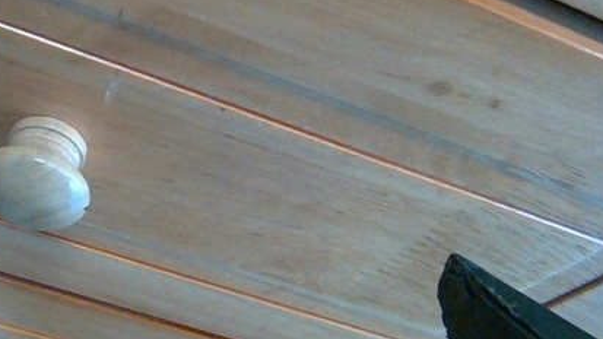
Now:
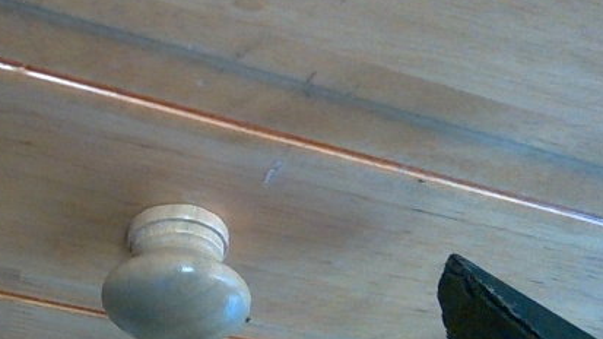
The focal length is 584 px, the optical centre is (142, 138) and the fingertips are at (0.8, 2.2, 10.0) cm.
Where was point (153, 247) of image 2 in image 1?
[17, 144]
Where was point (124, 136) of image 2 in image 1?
out of view
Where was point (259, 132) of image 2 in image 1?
[93, 57]
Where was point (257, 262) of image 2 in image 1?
[114, 176]
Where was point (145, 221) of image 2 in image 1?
[17, 127]
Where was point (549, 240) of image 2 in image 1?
[336, 171]
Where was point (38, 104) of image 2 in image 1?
out of view
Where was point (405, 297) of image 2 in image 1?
[238, 219]
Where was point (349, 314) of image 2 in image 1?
[199, 234]
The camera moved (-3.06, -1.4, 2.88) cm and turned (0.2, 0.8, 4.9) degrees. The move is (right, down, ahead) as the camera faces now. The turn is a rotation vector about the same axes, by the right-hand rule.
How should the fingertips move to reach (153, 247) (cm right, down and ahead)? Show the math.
Same point in image 1: (17, 144)
Lens distortion: small
Corrected for the turn = (17, 144) rotated by (-0.2, -0.8, -4.9) degrees = (10, 157)
Parallax in x = 10 - 153 = -143 px
Pixels from centre = 10 - 142 = -132 px
Depth = (focal length * move right - pixels from centre * move ahead) / parallax = (584 * (-3.06) - (-132) * 2.88) / (-143) = (-1787.04 - (-380.16)) / (-143) = -1406.88 / (-143) = 9.8 cm
Right of the camera = (x - centre x) * depth / focal length = (153 - 142) * 9.8 / 584 = 0.2 cm
Down from the camera = (y - centre y) * depth / focal length = (247 - 138) * 9.8 / 584 = 1.8 cm
Offset = (right, down, depth) - fingertips = (0.2, 1.8, 9.8) - (0.8, 2.2, 10.0) = (-0.6, -0.4, -0.2) cm
Between the fingers? yes
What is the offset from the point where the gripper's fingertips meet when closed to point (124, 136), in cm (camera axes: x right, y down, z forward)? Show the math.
Same point in image 1: out of view, so can't triangulate
Estimated depth ≈ 9.1 cm
Right of the camera = (x - centre x) * depth / focal length = (124 - 142) * 9.1 / 584 = -0.3 cm
Down from the camera = (y - centre y) * depth / focal length = (136 - 138) * 9.1 / 584 = 0.0 cm
Offset = (right, down, depth) - fingertips = (-0.3, 0.0, 9.1) - (0.8, 2.2, 10.0) = (-1.1, -2.2, -0.9) cm
Between the fingers? no
